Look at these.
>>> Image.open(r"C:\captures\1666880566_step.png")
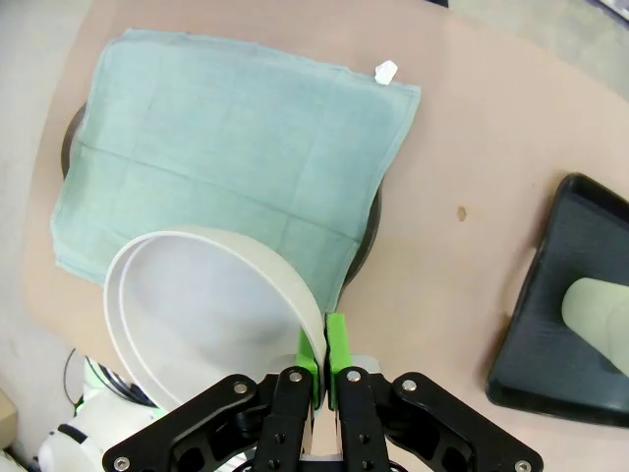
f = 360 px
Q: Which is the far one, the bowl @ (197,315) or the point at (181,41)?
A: point at (181,41)
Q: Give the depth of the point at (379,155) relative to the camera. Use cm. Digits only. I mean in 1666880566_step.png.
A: 35.2
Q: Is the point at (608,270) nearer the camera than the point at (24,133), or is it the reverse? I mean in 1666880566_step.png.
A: point at (608,270)
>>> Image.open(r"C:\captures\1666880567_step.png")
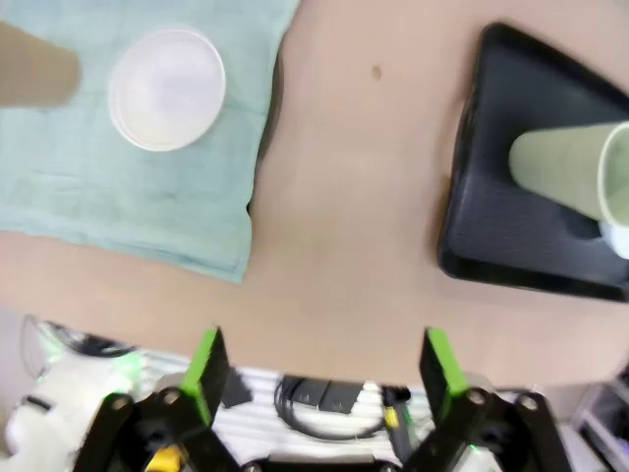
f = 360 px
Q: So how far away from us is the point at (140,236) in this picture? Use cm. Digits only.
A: 35.2
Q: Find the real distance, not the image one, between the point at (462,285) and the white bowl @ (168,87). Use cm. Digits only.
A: 38.3
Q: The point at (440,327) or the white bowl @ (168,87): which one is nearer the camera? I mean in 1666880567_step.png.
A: white bowl @ (168,87)
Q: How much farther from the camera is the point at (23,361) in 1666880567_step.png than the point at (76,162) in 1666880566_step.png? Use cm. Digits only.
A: 14.0
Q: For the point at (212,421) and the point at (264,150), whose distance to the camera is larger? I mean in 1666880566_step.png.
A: point at (264,150)
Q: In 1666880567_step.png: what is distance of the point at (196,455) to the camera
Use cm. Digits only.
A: 7.7
